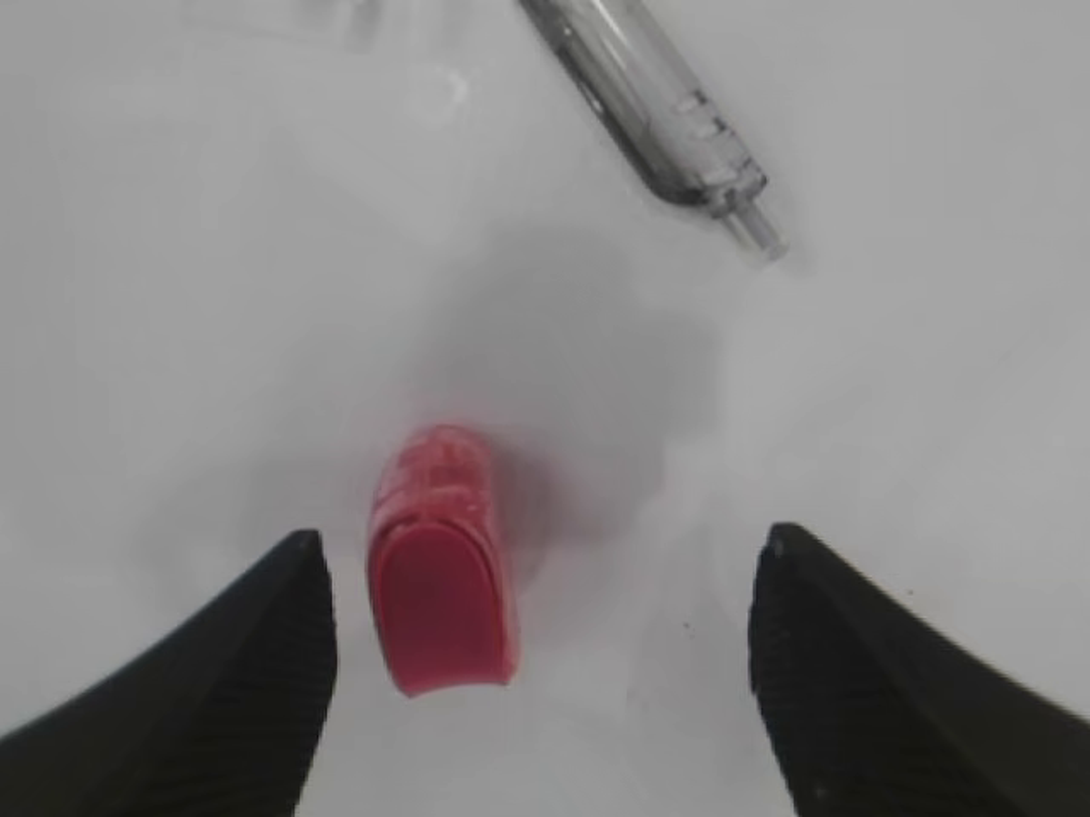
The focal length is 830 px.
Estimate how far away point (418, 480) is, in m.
0.12
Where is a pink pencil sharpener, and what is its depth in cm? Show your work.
Location: (443, 562)
Edges: (367, 569), (505, 550)
Apparent size = √((505 − 367)² + (569 − 550)²) = 139 px
Physical size ≈ 2.0 cm
Depth = focal length × physical size ÷ apparent size = 830 × 2.0 ÷ 139 = 11.9 cm
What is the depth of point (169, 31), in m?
0.13
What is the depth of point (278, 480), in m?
0.15
